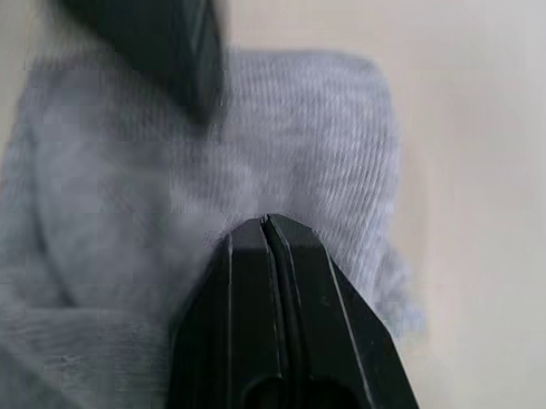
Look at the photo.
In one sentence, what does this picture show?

A black gripper is positioned over a crumpled grey piece of fabric lying on a pale, plain surface.

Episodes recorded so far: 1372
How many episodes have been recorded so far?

1372 episodes

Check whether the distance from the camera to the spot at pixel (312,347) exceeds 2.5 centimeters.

Yes

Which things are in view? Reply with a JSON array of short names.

["grey ribbed cloth item", "black gripper", "pale surface"]

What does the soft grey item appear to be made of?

It appears to be made of a knitted, ribbed fabric.

